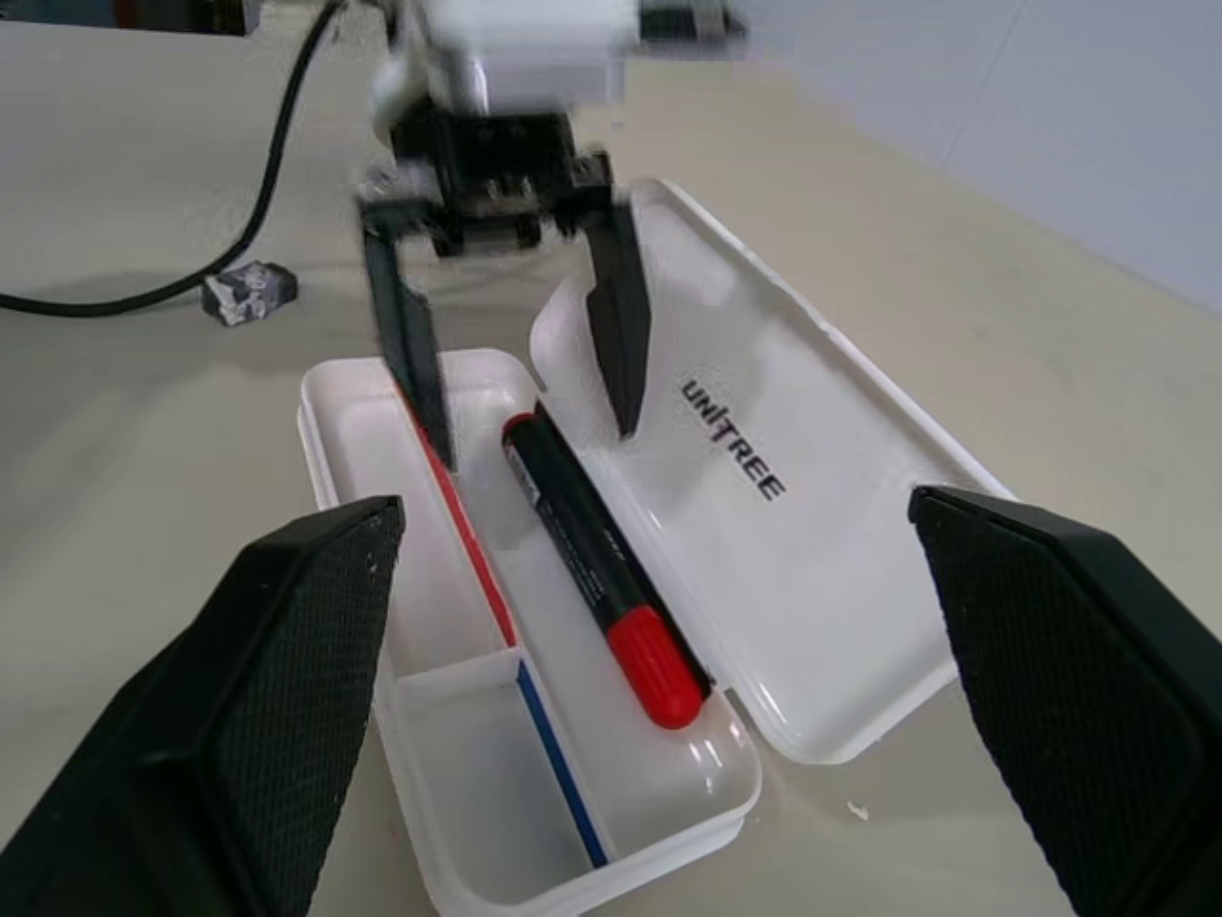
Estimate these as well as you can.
**How wide does the hand have to open to take the red marker near <655, 663> in m? Tell me briefly.**
Measured across, the red marker near <655, 663> comes to 0.020 meters.

**Estimate depth: the red marker near <655, 663>. Use m. Use a full sentence.**
The picture puts the red marker near <655, 663> at a depth of 0.216 meters.

